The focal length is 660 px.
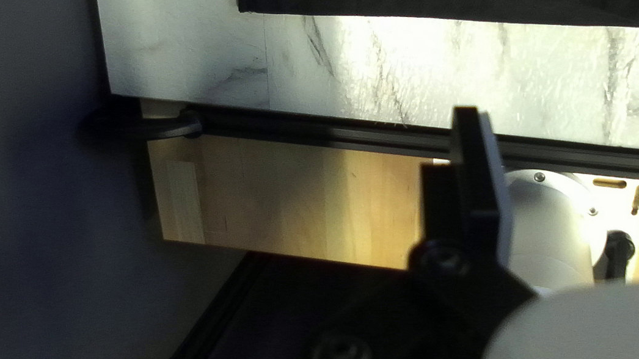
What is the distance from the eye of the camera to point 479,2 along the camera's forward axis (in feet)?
1.646

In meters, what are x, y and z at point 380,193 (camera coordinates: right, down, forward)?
(0.058, 0.013, 0.627)

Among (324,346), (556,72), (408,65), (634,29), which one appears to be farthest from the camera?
(408,65)

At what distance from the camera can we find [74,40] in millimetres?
607

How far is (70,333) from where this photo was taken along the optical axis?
2.191ft

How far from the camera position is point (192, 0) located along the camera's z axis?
1.901 ft

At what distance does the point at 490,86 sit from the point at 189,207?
0.339m

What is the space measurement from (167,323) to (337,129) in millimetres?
389

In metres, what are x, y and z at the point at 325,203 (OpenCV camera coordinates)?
(0.007, 0.023, 0.651)

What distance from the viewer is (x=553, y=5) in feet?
1.589

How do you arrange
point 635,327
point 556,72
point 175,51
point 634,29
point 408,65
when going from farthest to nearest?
point 175,51 > point 408,65 > point 556,72 > point 634,29 > point 635,327

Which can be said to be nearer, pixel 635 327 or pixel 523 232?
pixel 635 327

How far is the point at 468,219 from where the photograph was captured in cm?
10.5

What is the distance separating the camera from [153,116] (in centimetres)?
65.3

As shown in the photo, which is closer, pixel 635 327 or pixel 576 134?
pixel 635 327

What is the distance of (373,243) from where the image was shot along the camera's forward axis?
65.6cm

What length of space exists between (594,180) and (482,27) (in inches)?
6.58

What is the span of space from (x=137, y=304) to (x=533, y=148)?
18.60 inches

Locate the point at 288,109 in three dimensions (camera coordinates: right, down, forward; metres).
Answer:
(-0.028, -0.064, 0.604)

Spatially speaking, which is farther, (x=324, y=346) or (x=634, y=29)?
(x=634, y=29)

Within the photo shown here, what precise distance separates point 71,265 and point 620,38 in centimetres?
52.7

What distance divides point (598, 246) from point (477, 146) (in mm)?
517

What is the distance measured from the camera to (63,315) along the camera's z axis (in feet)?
2.148
